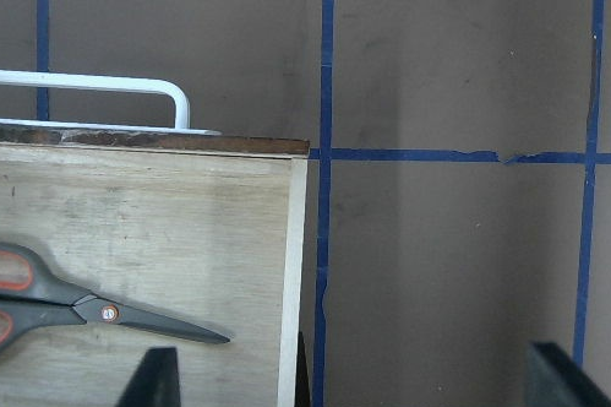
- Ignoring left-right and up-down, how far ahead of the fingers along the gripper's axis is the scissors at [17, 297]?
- 0.209 metres along the approach axis.
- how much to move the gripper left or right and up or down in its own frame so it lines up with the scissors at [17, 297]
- The gripper should go 0.202 metres left and 0.060 metres down.
